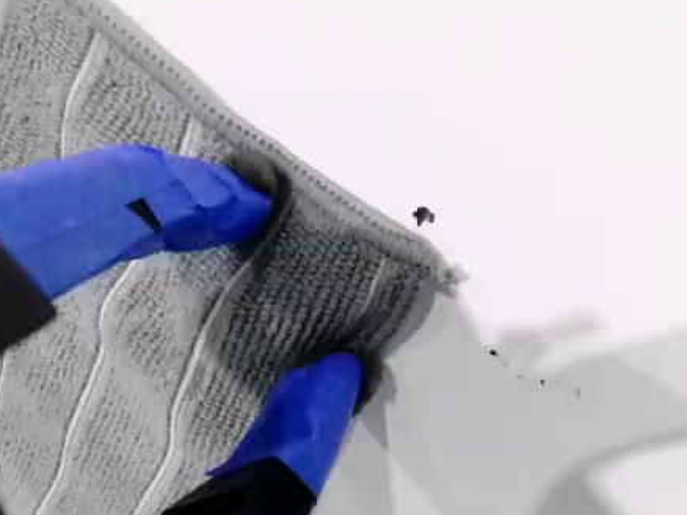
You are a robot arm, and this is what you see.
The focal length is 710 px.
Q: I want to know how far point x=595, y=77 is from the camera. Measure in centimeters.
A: Roughly 11.7 cm.
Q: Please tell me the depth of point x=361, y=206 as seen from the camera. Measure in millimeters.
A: 135 mm.
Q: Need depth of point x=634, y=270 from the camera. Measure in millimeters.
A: It's roughly 122 mm from the lens.
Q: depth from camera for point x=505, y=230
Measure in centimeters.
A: I'd estimate 13.1 cm.
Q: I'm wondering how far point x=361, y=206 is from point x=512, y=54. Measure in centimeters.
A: I get 3.8 cm.
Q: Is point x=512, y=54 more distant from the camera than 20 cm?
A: No.
